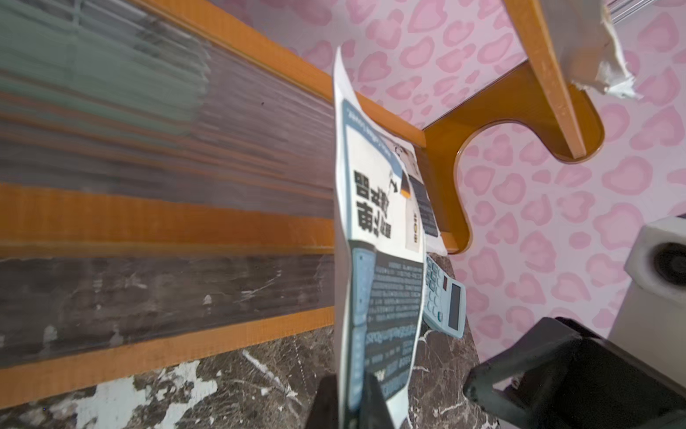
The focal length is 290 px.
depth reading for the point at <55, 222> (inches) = 4
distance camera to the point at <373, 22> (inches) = 21
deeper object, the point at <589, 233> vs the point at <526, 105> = point at <589, 233>
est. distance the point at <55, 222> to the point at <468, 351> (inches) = 26
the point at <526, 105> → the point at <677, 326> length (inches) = 8
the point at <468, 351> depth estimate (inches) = 23
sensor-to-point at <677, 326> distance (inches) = 5
